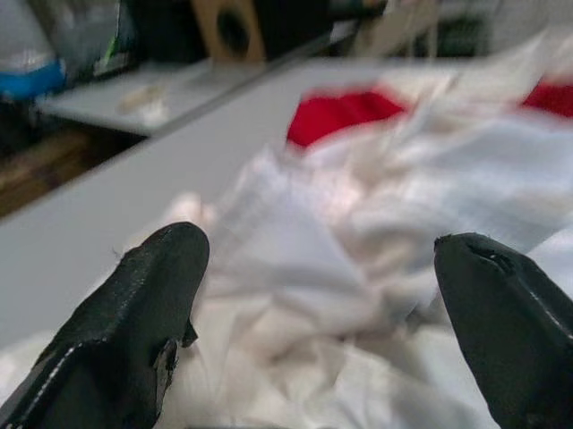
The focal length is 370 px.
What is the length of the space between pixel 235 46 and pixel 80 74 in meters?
0.49

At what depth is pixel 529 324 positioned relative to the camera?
6.4 cm

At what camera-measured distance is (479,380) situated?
0.08 meters

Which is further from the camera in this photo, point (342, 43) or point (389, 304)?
point (342, 43)

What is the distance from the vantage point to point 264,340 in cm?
12.5

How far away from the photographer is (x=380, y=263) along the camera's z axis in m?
0.12

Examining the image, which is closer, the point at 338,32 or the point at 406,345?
the point at 406,345

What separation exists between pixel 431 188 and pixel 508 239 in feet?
0.10

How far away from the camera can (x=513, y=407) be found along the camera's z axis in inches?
2.73

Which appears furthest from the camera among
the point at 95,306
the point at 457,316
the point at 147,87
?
the point at 147,87

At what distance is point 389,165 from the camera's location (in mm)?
146

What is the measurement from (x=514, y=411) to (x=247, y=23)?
2.848 feet

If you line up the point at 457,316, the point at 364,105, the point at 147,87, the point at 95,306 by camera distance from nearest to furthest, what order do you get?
the point at 95,306 → the point at 457,316 → the point at 364,105 → the point at 147,87

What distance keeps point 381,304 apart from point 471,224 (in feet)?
0.13

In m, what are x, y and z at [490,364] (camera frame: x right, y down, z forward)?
(0.043, 0.031, 0.076)

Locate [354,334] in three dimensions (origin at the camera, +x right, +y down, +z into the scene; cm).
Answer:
(2.3, 4.0, 12.4)

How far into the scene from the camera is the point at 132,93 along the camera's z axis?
81.1 centimetres

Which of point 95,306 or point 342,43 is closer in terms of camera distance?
point 95,306

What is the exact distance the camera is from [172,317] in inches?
3.02

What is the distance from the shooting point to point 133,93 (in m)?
0.81

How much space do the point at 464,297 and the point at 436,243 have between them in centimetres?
1.9

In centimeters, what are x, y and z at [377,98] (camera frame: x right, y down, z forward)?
(6.5, -8.5, 26.1)

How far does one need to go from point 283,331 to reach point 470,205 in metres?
0.08
